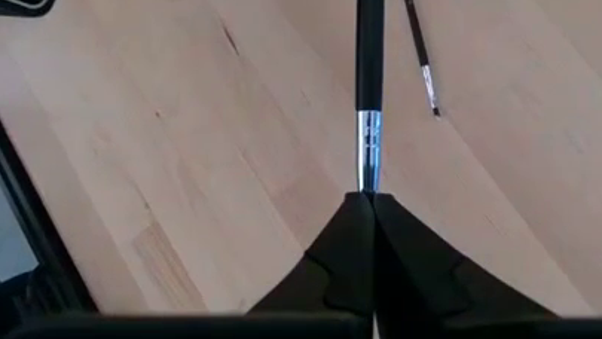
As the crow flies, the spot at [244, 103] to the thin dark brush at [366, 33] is 28.2 cm.
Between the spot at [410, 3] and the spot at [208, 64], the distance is 16.6 cm.
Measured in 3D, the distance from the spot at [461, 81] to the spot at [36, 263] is 39.4 cm.
